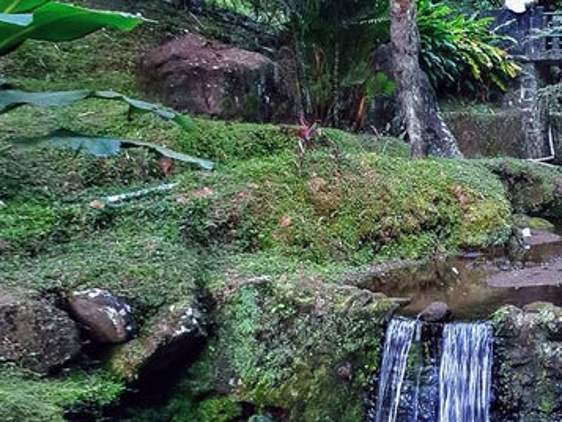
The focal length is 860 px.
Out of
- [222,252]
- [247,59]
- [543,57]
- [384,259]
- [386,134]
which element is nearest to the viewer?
[222,252]

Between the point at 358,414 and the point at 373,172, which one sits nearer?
the point at 358,414

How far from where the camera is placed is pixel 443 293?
23.0 feet

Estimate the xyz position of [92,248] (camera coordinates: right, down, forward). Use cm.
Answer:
(-123, 24, 574)

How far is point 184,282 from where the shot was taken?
5428mm

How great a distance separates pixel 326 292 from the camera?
18.0 ft

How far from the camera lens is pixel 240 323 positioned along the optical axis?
535 cm

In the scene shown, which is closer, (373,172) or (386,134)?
(373,172)

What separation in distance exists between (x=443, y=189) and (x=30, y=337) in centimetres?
530

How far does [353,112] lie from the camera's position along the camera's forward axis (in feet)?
38.5

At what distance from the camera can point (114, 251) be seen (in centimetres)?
565

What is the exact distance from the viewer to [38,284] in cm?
492

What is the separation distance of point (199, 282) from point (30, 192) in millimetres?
1797

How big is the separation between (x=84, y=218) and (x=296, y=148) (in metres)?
2.60

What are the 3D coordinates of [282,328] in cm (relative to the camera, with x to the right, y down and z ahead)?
(1, 73, 533)

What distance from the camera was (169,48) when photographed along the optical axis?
9897mm

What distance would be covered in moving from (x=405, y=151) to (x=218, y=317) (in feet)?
19.2

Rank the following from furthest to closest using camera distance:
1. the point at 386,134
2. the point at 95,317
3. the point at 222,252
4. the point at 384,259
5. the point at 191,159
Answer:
the point at 386,134
the point at 384,259
the point at 222,252
the point at 95,317
the point at 191,159

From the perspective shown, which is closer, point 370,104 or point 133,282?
point 133,282

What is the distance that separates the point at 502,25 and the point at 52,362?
13.0m

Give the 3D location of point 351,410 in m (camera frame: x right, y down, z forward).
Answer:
(0.46, 1.29, 5.54)

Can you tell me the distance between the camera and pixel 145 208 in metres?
6.44

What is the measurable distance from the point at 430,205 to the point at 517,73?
308 inches
